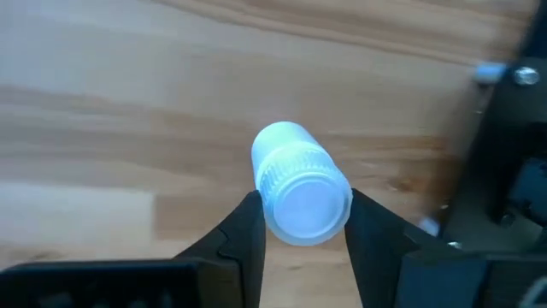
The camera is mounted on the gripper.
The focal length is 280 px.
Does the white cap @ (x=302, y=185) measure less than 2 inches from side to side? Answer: yes
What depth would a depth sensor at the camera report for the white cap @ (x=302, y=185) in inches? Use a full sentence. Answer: From the lens, the white cap @ (x=302, y=185) is about 3.7 inches away.
